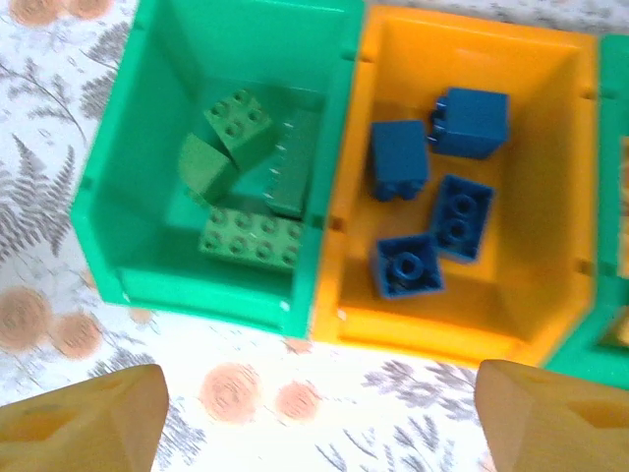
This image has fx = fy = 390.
If I'm looking through this camera, how far away is the orange bin at column 423, row 339? A rough figure will do.
Answer:
Estimated at 204 mm.
Tell me how far into the scene the green bin at column 103, row 206 sits, measured from the camera. A rough figure will do.
Answer:
The camera is 189 mm from the green bin at column 103, row 206.
Depth order question: does point column 475, row 104 come after point column 260, row 296 going away from the camera? Write 1 for yes and 0 for no.
Answer:
1
Order point column 555, row 18 and point column 611, row 383 by distance to the camera: which is closest?
Answer:
Point column 611, row 383 is closest.
Can you tell how far point column 565, row 440 is from the camera? A rough figure will do.
Answer:
Around 62 mm.
Estimate the true distance between the orange bin at column 423, row 339 and the green bin at column 103, row 206. A rough figure will do.
Answer:
About 177 mm.
How far is point column 530, row 164 located from point column 611, row 383? A rough figure will do.
Answer:
Close to 126 mm.
